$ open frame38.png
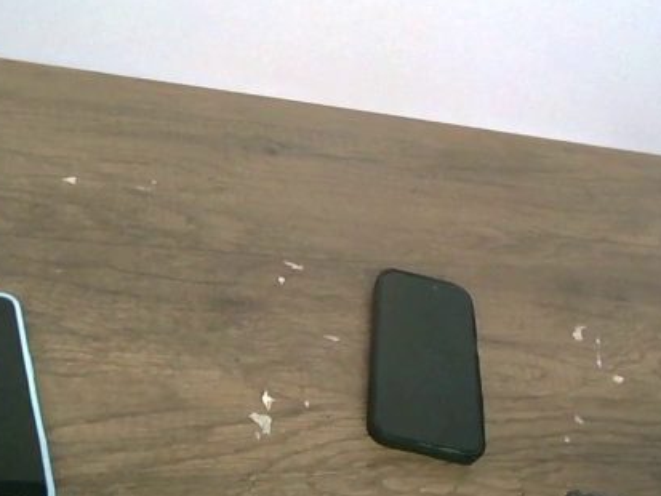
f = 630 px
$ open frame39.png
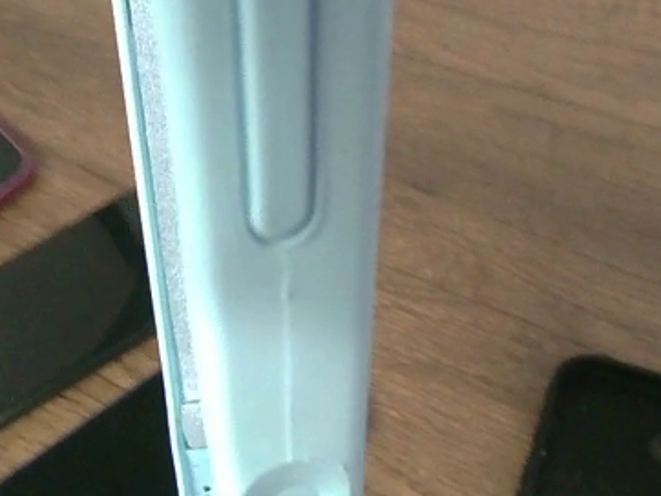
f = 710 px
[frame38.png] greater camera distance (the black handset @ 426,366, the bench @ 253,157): The bench.
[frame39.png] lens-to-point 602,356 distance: 26.9 centimetres.
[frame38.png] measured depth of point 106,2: 55.9 centimetres.
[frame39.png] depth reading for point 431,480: 24.9 centimetres.
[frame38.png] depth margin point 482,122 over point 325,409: 32.1 centimetres.
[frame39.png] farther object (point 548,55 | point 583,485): Point 548,55.
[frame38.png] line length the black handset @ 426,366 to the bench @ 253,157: 25.0 centimetres.
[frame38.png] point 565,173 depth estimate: 68.9 centimetres.
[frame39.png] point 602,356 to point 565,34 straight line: 18.3 centimetres.
